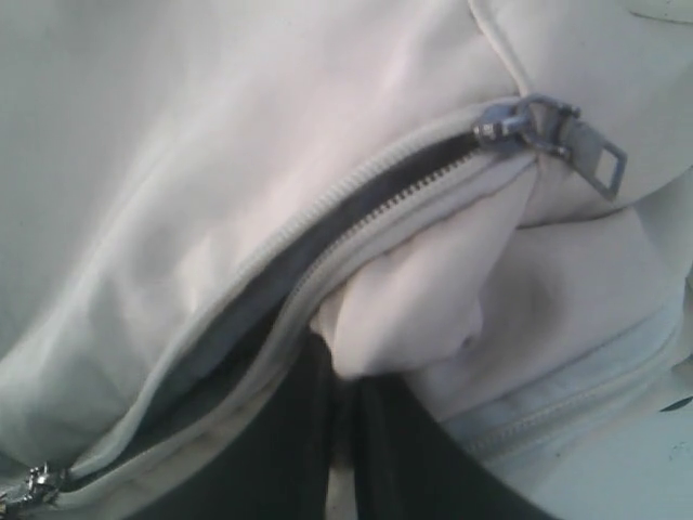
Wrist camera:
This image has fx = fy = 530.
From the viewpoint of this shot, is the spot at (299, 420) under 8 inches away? Yep.
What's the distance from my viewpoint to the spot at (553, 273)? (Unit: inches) 4.3 inches.
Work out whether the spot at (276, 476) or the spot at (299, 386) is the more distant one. The spot at (299, 386).
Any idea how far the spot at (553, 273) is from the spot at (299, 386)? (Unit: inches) 2.2 inches.
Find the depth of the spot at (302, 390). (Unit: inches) 3.6 inches.
